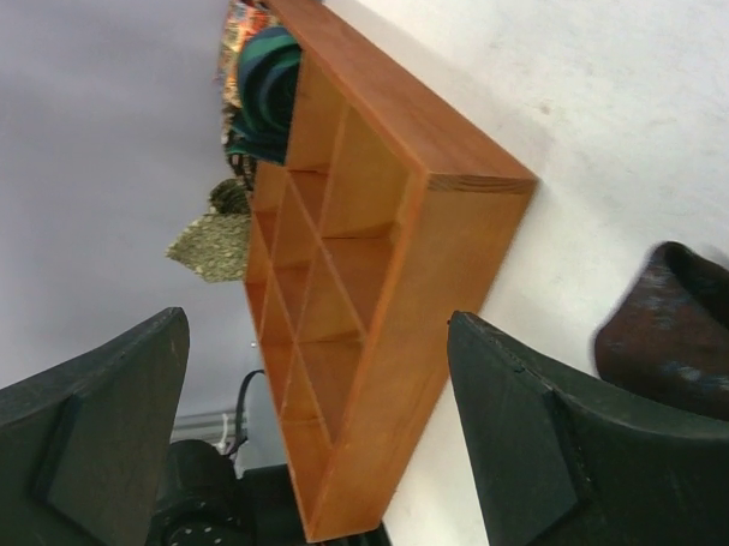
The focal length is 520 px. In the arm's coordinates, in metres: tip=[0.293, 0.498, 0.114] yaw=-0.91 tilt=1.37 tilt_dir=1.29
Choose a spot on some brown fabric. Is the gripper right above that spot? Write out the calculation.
Brown fabric: pixel (707, 345)
Spot straight below the gripper: (577, 313)
Gap right in the picture ≈ 0.064 m
Gap up in the picture ≈ -0.003 m
Picture right, in the arm's axes = (cos(yaw), sin(yaw)) = (cos(-0.91), sin(-0.91)) = (0.614, -0.790)
Picture up, in the arm's axes = (-sin(yaw), cos(yaw)) = (0.790, 0.614)
Move = gap right · picture right + gap up · picture up = 0.064 · (0.614, -0.790) + (-0.003) · (0.790, 0.614) = (0.037, -0.052) m
Target = tip + move = (0.293, 0.498) + (0.037, -0.052) = (0.330, 0.446) m
Length of the move = √(0.037² + (-0.052)²) = 0.064 m
Lined up (within 0.02 m)? 0.064 ≥ 0.02, so no
